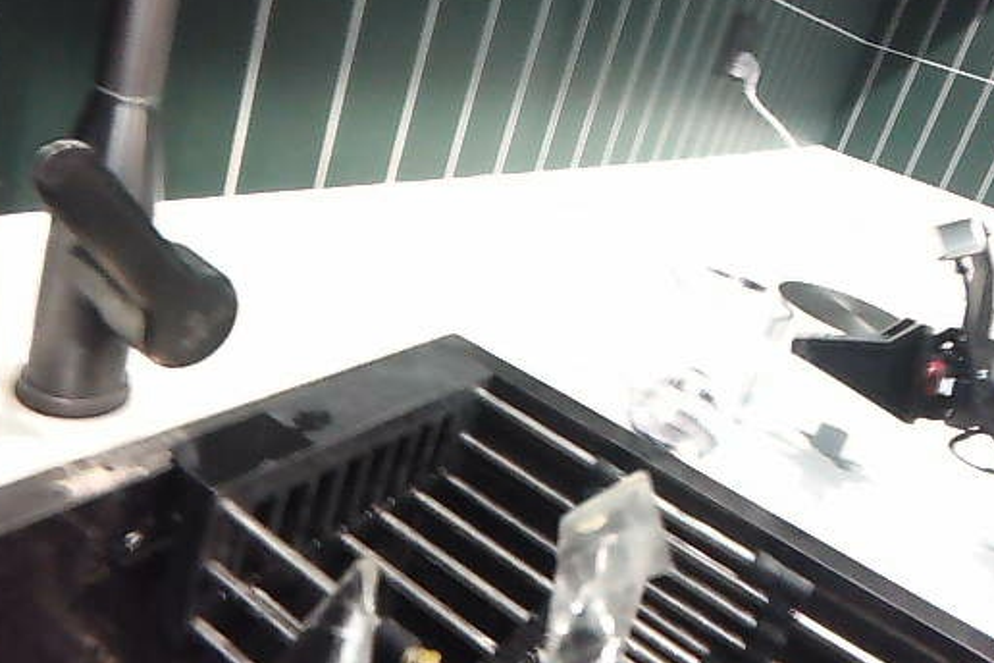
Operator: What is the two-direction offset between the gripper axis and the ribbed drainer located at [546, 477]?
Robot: 0.8 cm to the right, 27.9 cm down
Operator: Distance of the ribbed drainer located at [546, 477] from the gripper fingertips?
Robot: 42.9 cm
